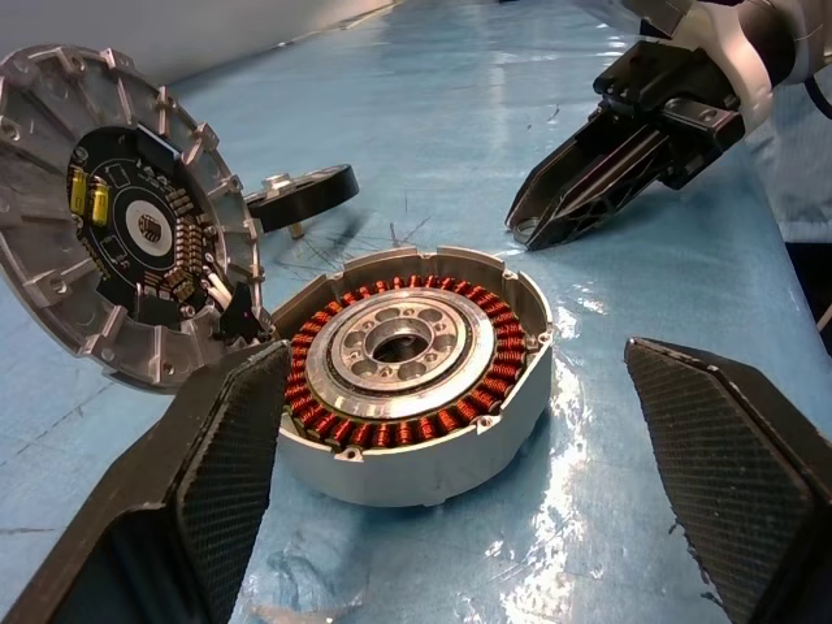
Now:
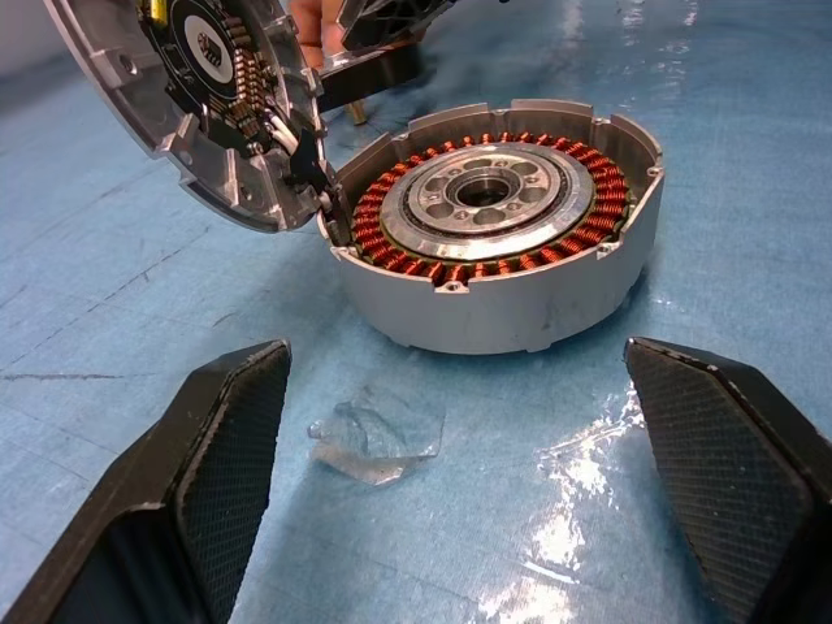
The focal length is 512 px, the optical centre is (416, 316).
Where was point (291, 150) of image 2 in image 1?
[225, 305]
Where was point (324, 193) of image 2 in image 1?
[255, 339]
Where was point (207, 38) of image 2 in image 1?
[148, 218]
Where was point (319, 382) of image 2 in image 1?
hidden
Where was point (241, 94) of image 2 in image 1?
[178, 261]
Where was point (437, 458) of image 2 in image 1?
[363, 607]
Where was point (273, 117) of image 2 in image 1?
[210, 274]
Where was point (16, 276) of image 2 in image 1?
out of view
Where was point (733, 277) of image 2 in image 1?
[622, 408]
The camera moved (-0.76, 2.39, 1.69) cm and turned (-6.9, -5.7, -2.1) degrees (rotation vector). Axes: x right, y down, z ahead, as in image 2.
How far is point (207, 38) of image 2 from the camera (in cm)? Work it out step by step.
In image 1: (148, 218)
Lens distortion: small
Without the rotation = (148, 218) rotated by (6.9, 5.7, 2.1) degrees = (208, 149)
Shift in y = 149 - 38 = 111 px
Pixels from centre = 149 - 316 = -167 px
Depth = (focal length · move down - pixels from centre · move ahead) / shift = (512 · 2.39 - (-167) · 1.69) / 111 = (1223.68 - (-282.23)) / 111 = 1505.91 / 111 = 13.6 cm
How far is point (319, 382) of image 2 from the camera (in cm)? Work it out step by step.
In image 1: hidden, so can't triangulate
Estimated depth ≈ 14.2 cm
